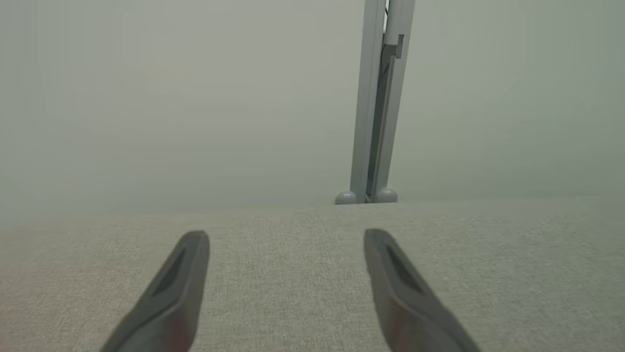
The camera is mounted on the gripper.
Q1. i need the depth for point (80, 234)
A1. 0.360 m

Q2. Is point (520, 240) or point (117, 177) the nearer one?
A2. point (520, 240)

Q3. What distance separates point (457, 301) from the camera?
A3. 0.267 m

Q4. Need to know how much deeper point (86, 256) is than point (248, 345).
A4. 0.093 m

Q5. depth of point (285, 329)
A5. 0.240 m

